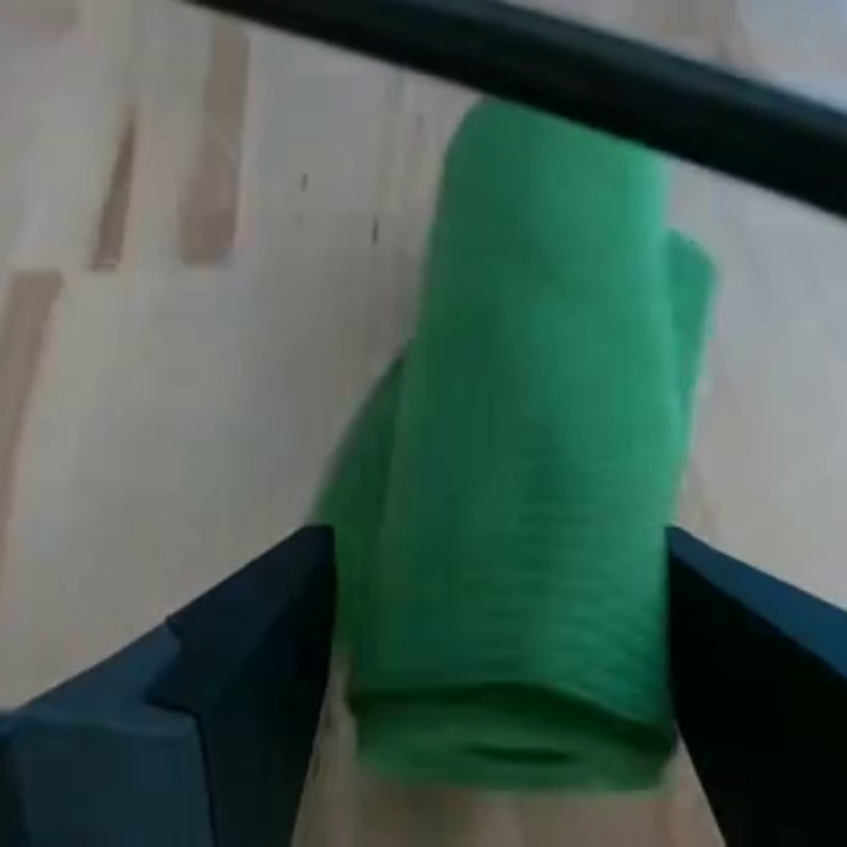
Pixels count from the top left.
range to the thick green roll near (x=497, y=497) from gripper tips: 23 millimeters
